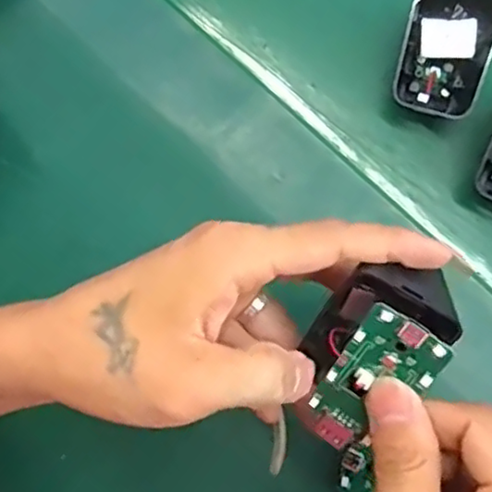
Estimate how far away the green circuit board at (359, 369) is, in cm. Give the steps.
Edges: (421, 325), (327, 444)
Physical size ≈ 5.7 cm
Size in the image = √((421 − 327)² + (444 − 325)²) = 152 px
Focal length ≈ 630 px
Distance = focal length × physical size ÷ size in the image = 630 × 5.7 ÷ 152 = 23.6 cm
